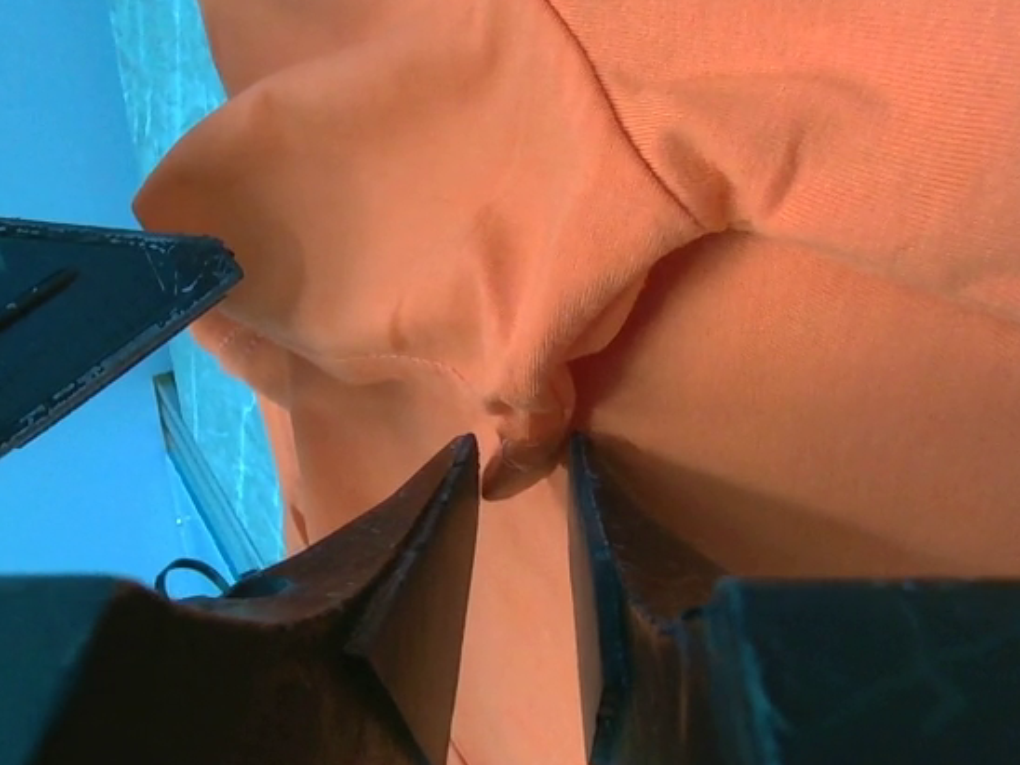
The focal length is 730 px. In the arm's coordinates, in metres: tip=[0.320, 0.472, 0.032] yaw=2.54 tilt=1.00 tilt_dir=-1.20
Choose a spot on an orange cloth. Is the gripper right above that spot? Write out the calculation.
Orange cloth: at (749, 200)
Going straight down, the gripper lands at: (521, 453)
Error right in the image ≈ 0.047 m
Error up in the image ≈ 0.057 m
Image right, in the arm's axes = (cos(yaw), sin(yaw)) = (cos(2.54), sin(2.54)) = (-0.824, 0.566)
Image up, in the arm's axes = (-sin(yaw), cos(yaw)) = (-0.566, -0.824)
Move = error right × image right + error up × image up = 0.047 × (-0.824, 0.566) + 0.057 × (-0.566, -0.824) = (-0.071, -0.020) m
Goal = tip + move = (0.320, 0.472) + (-0.071, -0.020) = (0.249, 0.452) m
Length of the move = √((-0.071)² + (-0.020)²) = 0.074 m
Lined up (within 0.02 m)? 0.074 ≥ 0.02, so no
